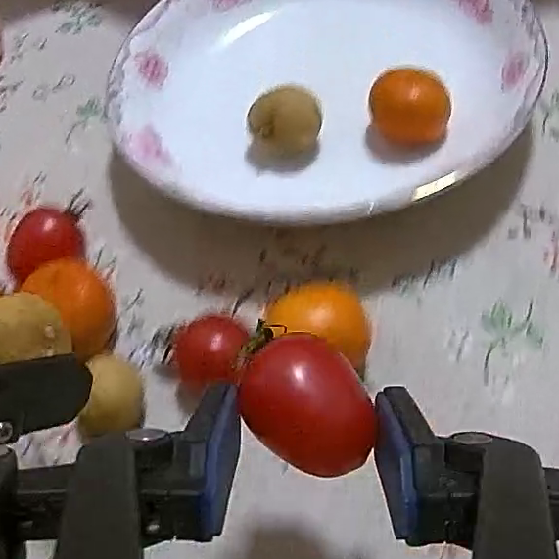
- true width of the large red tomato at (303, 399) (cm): 3.1
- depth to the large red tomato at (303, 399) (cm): 13.7
